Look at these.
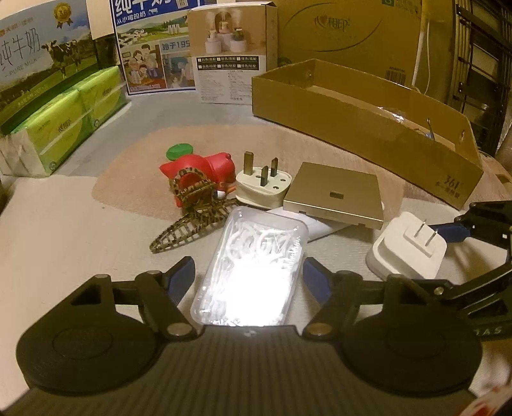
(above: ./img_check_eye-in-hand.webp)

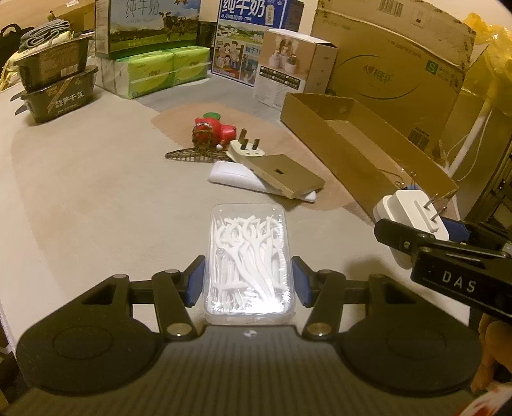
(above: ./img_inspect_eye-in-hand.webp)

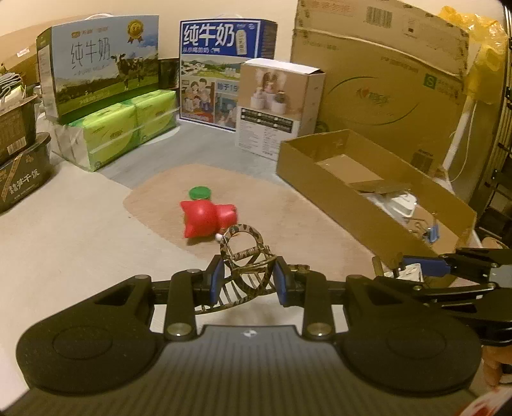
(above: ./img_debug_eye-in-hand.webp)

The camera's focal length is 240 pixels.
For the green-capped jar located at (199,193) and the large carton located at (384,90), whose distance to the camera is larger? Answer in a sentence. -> The more distant is the large carton.
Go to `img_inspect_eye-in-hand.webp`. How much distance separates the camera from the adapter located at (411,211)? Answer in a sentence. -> Its depth is about 15.2 centimeters.
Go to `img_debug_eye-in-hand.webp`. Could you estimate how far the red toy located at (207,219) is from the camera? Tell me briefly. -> Maybe 27.5 centimeters.
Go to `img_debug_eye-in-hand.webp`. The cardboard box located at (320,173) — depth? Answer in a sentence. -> Its depth is about 33.3 centimeters.
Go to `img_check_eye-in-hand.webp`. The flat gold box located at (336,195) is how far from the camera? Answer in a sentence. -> The flat gold box located at (336,195) sits about 20.3 centimeters away.
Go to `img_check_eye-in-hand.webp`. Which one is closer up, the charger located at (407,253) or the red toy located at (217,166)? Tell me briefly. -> The charger, it seems.
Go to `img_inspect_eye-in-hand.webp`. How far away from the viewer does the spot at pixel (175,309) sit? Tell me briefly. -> Maybe 7.0 centimeters.
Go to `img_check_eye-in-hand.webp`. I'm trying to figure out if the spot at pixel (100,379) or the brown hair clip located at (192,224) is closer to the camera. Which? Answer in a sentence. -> I'd say the spot at pixel (100,379).
